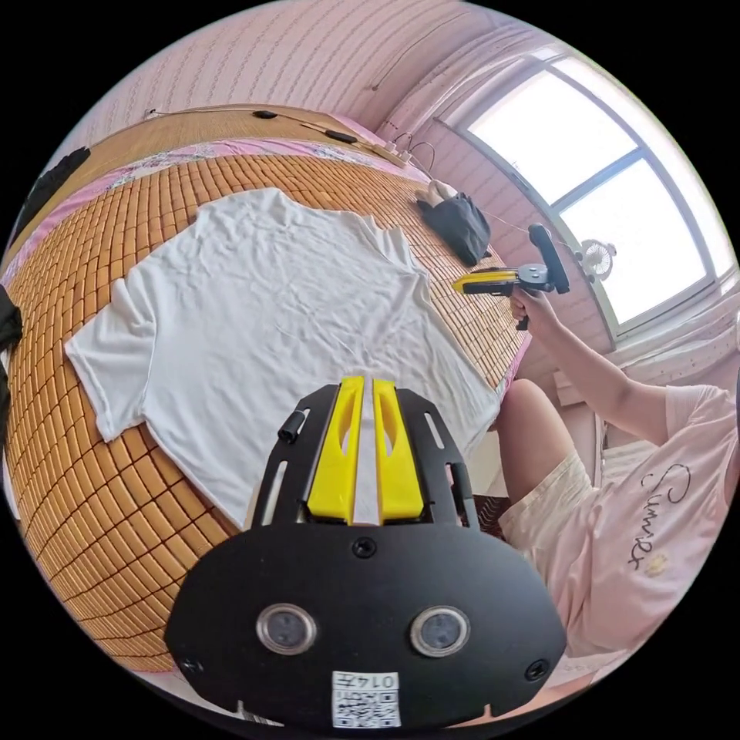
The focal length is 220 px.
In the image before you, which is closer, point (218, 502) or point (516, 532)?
point (218, 502)

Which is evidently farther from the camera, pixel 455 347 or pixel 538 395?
pixel 538 395

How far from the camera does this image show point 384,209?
0.50 metres

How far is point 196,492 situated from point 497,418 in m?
0.67

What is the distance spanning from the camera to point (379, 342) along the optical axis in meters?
0.33

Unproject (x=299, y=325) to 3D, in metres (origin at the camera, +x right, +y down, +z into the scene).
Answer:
(-0.098, -0.069, 0.280)

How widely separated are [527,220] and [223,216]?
1.73 m

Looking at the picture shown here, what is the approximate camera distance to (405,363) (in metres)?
0.34

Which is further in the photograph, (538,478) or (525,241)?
(525,241)

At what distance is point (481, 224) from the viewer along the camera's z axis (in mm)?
659

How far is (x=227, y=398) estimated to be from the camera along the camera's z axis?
0.693 feet

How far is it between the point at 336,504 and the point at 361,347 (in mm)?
268

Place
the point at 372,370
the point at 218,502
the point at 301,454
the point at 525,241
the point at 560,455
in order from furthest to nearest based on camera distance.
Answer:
the point at 525,241 → the point at 560,455 → the point at 372,370 → the point at 218,502 → the point at 301,454

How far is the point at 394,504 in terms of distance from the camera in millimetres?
61

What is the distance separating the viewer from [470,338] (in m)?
0.47

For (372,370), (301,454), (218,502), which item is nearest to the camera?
(301,454)

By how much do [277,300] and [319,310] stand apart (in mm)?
62

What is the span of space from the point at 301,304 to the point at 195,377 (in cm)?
17.2

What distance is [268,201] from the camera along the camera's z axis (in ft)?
0.98

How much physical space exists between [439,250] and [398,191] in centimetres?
30.0

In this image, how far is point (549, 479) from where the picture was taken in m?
0.36

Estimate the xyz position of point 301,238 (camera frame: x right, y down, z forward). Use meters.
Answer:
(-0.122, -0.242, 0.325)

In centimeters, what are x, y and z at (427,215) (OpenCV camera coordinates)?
(18.1, -52.3, 57.7)
